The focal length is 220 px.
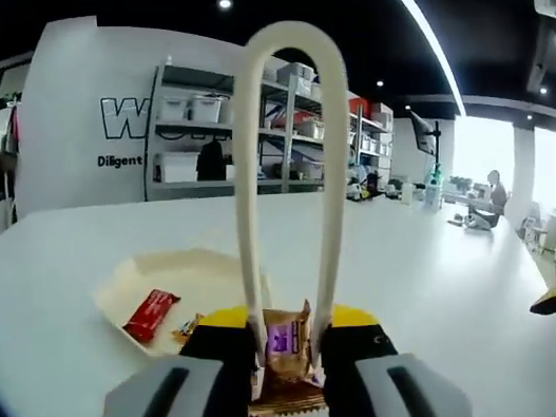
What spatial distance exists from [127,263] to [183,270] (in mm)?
84

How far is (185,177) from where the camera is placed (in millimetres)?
1965

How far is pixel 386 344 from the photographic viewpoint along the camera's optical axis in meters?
0.06

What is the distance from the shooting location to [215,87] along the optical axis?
7.353 ft

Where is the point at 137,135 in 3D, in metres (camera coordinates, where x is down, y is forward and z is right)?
(-0.778, 1.974, -1.523)

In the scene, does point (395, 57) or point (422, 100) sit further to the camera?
point (422, 100)

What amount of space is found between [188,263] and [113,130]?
2.35 metres

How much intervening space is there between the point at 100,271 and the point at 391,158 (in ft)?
17.38

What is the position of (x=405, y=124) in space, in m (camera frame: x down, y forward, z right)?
(-2.038, 4.462, 3.051)

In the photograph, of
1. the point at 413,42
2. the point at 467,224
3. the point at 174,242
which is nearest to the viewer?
the point at 174,242

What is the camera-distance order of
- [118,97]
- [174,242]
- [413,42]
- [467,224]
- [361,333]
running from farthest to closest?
[413,42], [118,97], [467,224], [174,242], [361,333]

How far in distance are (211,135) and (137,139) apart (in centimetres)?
90.4

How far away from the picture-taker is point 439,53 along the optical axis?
5.518 feet

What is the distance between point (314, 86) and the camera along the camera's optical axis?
2.61m

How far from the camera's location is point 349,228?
23.90 inches

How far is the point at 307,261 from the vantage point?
15.27 inches

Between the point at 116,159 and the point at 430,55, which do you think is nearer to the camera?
the point at 116,159

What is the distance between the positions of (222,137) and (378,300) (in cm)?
266.7

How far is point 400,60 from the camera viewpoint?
2784mm

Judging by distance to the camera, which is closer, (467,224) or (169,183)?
(467,224)

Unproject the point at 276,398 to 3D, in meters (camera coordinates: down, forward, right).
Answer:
(0.096, 0.083, -0.002)

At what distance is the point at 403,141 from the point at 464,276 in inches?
206.25

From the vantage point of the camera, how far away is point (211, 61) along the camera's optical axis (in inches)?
89.45
